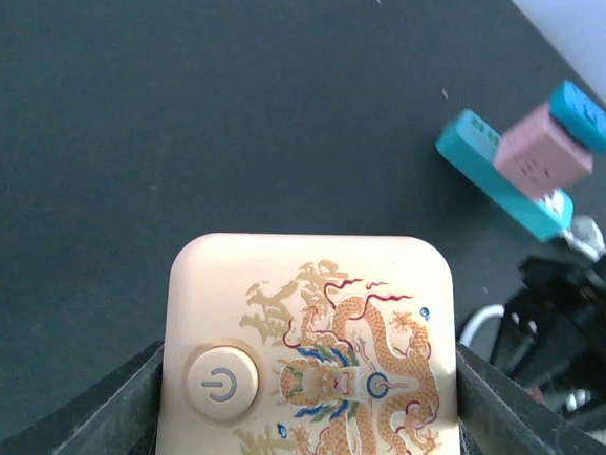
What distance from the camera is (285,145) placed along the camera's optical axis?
0.350m

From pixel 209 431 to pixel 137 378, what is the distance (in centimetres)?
1.8

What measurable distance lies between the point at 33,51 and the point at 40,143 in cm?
7.7

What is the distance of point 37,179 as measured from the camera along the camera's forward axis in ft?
0.845

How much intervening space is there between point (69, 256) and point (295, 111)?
0.716ft

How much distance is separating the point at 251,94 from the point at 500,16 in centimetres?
50.4

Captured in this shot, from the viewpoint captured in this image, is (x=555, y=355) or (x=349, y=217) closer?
(x=555, y=355)

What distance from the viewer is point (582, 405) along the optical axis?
0.244 meters

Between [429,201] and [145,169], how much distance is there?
0.256 m

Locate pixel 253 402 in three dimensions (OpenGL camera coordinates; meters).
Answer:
(-0.008, -0.029, -0.069)

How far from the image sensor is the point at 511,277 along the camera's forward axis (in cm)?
40.0

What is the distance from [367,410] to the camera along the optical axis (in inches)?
2.71

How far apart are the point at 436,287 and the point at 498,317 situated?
1.122ft

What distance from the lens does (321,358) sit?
0.231 feet

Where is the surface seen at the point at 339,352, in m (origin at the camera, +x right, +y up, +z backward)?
(0.006, -0.021, -0.071)

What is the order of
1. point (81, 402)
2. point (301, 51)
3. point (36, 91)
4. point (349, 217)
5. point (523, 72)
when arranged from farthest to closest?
point (523, 72) > point (301, 51) > point (349, 217) > point (36, 91) > point (81, 402)

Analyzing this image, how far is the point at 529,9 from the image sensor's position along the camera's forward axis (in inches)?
27.24

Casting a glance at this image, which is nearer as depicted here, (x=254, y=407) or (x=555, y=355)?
(x=254, y=407)

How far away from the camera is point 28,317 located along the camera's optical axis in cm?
22.8

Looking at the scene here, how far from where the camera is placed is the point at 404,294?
0.241ft

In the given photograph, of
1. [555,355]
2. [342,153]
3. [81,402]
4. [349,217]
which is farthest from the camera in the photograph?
[342,153]

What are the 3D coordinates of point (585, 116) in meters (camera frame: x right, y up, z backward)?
(0.252, 0.099, -0.361)

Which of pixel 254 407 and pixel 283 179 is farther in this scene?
pixel 283 179
